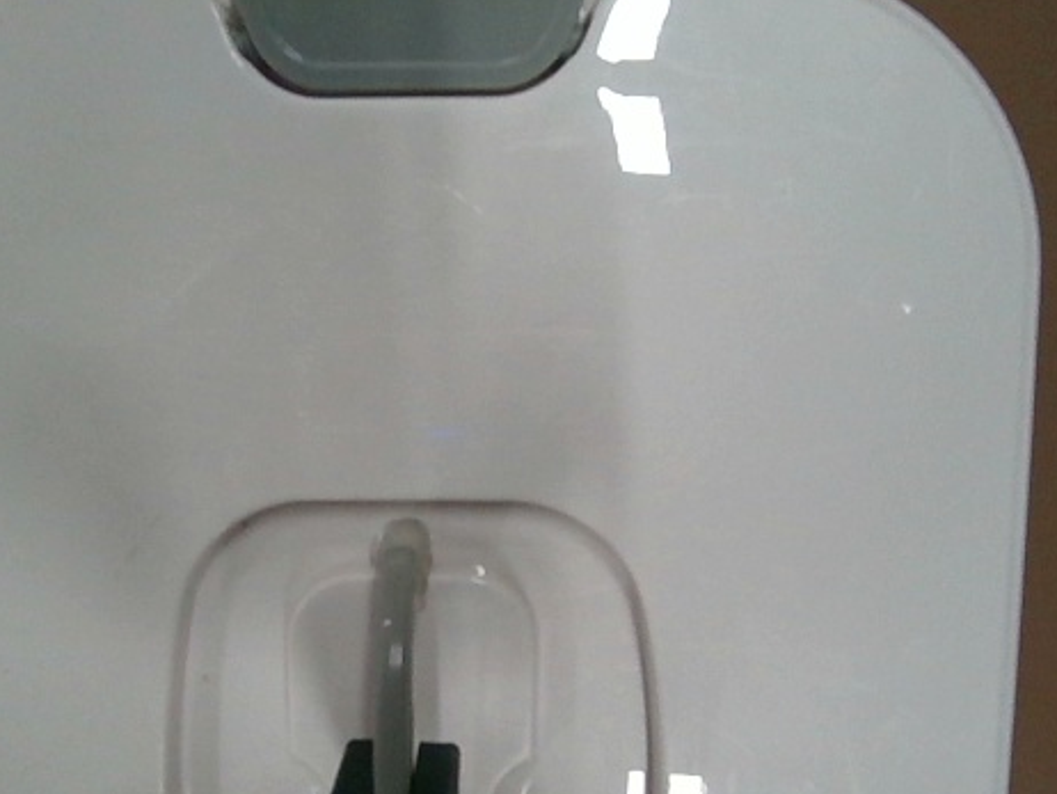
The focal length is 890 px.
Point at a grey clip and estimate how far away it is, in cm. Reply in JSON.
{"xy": [406, 10], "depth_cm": 14.7}
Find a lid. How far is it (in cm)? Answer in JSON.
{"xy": [428, 275], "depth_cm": 15.7}
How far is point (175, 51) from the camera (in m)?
0.153
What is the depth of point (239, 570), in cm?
16.7
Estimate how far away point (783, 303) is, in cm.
15.5
